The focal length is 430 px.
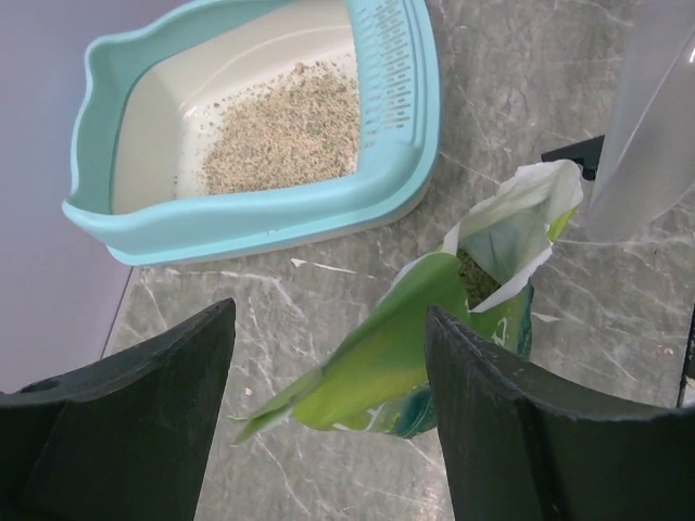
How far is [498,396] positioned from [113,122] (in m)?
0.678

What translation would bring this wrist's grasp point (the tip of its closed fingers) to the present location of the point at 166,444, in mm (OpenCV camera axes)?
(-34, 23, -55)

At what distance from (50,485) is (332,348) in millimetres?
455

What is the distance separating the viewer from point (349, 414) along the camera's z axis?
0.261 metres

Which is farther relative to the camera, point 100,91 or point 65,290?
point 65,290

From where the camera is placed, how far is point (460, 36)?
0.535m

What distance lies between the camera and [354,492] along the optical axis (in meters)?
0.461

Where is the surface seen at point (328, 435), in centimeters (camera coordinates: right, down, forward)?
(-2.0, 19.8, 48.7)

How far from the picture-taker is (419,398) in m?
0.314

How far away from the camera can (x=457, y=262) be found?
20.8cm

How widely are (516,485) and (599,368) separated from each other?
1.279 ft

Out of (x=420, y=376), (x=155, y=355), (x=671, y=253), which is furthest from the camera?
(x=671, y=253)

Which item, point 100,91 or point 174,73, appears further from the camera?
point 174,73

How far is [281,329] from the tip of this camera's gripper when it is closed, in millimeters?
408

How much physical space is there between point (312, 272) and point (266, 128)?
23.4 cm

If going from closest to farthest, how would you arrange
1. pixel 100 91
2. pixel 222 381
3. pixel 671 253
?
pixel 222 381 < pixel 671 253 < pixel 100 91

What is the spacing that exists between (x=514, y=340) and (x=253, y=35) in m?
0.533

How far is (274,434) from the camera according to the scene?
51.6 cm

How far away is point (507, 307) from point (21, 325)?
62.7 centimetres

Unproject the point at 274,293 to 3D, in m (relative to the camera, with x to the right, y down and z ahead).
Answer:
(-0.095, 0.040, 0.562)

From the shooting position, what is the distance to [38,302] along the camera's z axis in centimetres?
58.5

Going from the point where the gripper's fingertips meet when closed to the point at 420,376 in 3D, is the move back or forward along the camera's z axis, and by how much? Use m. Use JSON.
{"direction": "forward", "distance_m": 0.106}

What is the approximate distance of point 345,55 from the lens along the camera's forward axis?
600 mm

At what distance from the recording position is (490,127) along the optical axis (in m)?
0.491

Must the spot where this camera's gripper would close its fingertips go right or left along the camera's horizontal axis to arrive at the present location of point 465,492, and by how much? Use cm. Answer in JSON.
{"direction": "right", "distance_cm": 3.4}

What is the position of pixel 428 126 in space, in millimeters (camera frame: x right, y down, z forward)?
(81, -135, 418)

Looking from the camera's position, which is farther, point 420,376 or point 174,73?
point 174,73
